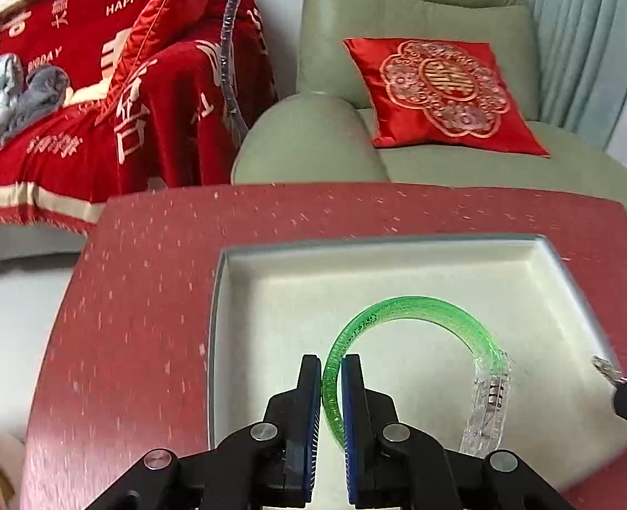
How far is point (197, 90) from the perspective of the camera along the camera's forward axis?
22.40 inches

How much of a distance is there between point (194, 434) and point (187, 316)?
9.5 centimetres

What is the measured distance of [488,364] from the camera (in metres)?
0.121

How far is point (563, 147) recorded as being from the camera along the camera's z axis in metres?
0.690

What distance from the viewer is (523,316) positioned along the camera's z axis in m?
0.253

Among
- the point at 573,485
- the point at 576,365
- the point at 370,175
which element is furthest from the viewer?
the point at 370,175

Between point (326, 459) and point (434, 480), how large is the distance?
14.3 cm

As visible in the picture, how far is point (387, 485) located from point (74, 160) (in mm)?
868

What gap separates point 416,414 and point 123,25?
136.9 cm

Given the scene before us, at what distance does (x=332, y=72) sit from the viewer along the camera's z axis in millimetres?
842

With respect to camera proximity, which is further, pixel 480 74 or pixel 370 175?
pixel 480 74

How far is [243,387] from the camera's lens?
8.35 inches

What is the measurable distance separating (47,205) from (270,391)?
816mm

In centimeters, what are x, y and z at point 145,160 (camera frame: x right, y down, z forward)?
(-33.9, -19.4, 61.7)

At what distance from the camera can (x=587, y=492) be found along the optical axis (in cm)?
14.3

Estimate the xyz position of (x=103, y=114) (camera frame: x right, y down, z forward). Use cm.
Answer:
(-53.0, -35.8, 69.5)

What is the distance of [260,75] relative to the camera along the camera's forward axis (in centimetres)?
113.2

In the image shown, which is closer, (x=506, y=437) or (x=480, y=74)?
(x=506, y=437)

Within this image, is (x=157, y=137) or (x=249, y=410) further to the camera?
(x=157, y=137)

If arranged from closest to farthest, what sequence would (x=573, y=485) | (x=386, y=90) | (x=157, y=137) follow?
(x=573, y=485), (x=157, y=137), (x=386, y=90)

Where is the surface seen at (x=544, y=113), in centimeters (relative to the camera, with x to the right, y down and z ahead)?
(79.4, -51.3, 93.1)

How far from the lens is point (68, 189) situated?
0.658 meters

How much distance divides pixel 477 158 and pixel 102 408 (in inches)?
27.81
